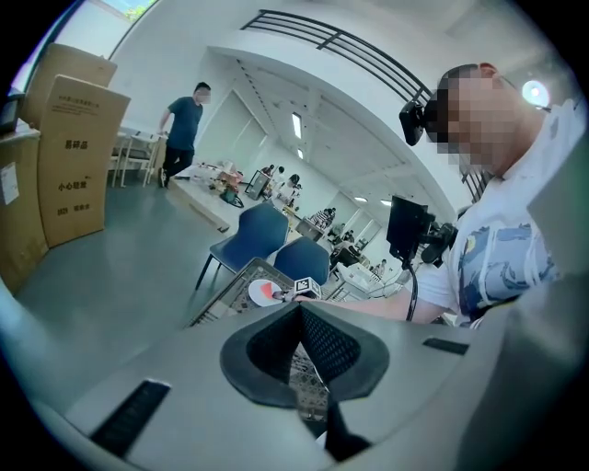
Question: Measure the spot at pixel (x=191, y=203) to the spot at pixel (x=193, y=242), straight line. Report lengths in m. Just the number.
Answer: 1.17

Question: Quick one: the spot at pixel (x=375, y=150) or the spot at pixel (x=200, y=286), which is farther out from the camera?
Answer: spot at pixel (x=375, y=150)

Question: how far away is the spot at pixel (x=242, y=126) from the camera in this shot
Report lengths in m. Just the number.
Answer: 3.68

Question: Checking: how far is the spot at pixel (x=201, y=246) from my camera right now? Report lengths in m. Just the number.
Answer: 1.41

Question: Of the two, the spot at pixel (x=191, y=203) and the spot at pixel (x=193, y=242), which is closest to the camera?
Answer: spot at pixel (x=193, y=242)

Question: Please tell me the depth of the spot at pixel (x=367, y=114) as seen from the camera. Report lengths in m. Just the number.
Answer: 1.32

